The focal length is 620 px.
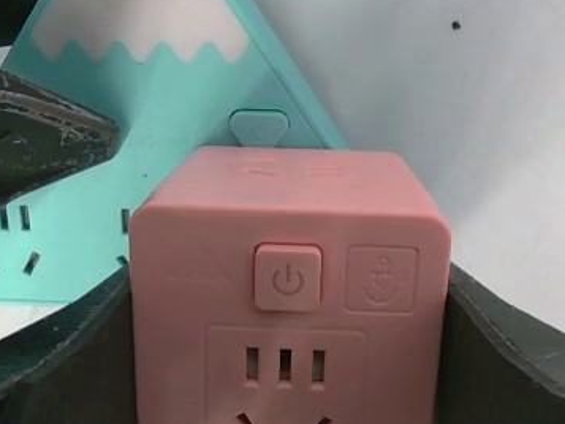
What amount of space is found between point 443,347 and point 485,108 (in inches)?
4.45

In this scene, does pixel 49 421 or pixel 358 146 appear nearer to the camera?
pixel 49 421

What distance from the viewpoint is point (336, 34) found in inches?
7.96

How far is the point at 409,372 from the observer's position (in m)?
0.116

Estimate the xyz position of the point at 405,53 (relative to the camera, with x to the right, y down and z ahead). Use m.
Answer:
(0.041, -0.053, 0.203)

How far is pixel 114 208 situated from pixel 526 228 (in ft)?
0.443

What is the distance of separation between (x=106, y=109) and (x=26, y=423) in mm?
107

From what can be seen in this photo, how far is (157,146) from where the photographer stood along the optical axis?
0.167 metres

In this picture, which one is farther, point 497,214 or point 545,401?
point 497,214

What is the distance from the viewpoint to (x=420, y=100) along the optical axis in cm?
20.5

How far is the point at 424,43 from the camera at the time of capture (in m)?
0.202

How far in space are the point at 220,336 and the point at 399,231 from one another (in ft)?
0.124

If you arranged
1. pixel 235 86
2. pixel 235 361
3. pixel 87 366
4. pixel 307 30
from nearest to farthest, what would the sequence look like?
pixel 87 366, pixel 235 361, pixel 235 86, pixel 307 30

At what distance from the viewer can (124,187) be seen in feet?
0.559

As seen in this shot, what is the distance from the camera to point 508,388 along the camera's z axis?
0.083 meters

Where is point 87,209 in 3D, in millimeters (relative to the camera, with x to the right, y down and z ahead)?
(-54, -1, 173)

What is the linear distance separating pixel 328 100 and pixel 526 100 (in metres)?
0.066

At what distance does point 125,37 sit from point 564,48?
14.1 centimetres

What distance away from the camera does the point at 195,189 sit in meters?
0.122

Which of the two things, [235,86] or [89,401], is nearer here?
[89,401]

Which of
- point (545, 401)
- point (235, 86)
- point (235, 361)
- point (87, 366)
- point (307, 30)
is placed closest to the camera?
point (545, 401)

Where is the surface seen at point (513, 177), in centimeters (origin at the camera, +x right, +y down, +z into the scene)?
(7.8, -1.2, 20.7)

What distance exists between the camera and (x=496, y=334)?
0.304 feet
